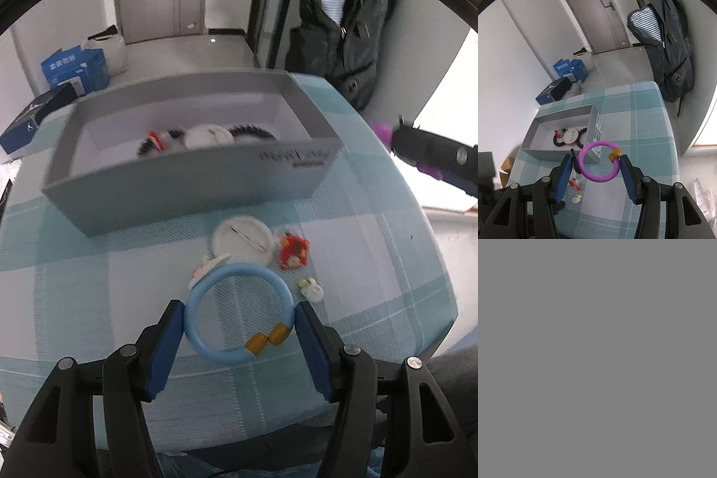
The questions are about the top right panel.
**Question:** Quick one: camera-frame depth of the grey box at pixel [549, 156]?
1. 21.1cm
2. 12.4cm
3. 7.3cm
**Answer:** 1.

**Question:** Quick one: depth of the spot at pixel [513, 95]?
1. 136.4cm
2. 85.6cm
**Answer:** 2.

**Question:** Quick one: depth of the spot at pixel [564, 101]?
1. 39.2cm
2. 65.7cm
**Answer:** 1.

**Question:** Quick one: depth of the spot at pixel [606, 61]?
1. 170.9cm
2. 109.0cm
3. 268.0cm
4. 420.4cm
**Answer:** 1.

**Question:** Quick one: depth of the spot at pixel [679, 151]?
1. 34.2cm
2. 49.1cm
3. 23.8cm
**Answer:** 2.

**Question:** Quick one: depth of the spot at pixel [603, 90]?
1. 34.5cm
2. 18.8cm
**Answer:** 1.

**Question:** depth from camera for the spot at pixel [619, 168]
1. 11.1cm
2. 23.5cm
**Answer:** 1.

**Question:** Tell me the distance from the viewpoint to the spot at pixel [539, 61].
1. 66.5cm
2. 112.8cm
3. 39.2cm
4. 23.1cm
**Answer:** 2.

